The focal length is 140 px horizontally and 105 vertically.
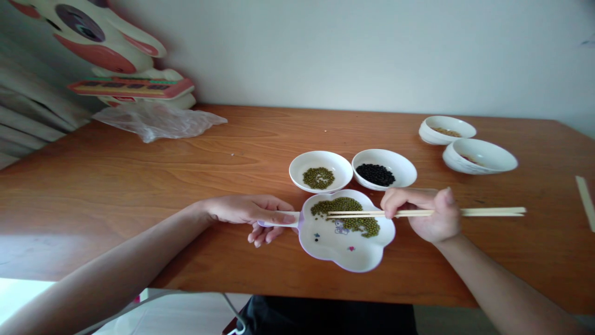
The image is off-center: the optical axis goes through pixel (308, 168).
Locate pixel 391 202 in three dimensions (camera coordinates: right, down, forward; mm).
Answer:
(103, 56, 179)

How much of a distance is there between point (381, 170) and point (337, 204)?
0.468 ft

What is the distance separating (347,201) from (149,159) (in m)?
0.47

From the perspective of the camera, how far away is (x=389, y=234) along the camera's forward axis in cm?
21.8

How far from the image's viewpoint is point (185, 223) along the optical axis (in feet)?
0.65

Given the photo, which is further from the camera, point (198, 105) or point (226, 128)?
point (198, 105)

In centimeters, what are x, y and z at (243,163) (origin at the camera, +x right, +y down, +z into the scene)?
(-15.5, -1.6, 34.1)

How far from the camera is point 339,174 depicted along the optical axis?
0.29 meters

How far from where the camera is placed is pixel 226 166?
334 millimetres

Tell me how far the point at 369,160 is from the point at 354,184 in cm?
8.2

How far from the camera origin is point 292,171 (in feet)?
0.88

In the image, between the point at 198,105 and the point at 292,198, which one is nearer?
the point at 292,198

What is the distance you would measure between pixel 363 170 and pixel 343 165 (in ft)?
0.20

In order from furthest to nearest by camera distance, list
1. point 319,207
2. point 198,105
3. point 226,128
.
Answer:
point 198,105 → point 226,128 → point 319,207

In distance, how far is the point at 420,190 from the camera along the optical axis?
0.17 metres

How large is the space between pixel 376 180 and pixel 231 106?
572mm

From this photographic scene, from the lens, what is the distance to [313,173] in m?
0.31

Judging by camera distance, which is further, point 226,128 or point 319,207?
point 226,128

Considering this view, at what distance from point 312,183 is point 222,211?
165mm

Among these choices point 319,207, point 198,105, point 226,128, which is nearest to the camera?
point 319,207

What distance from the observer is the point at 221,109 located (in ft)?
1.63

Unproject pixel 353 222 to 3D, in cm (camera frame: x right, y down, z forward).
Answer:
(7.7, 12.6, 25.0)

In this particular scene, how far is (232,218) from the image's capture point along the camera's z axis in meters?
0.19
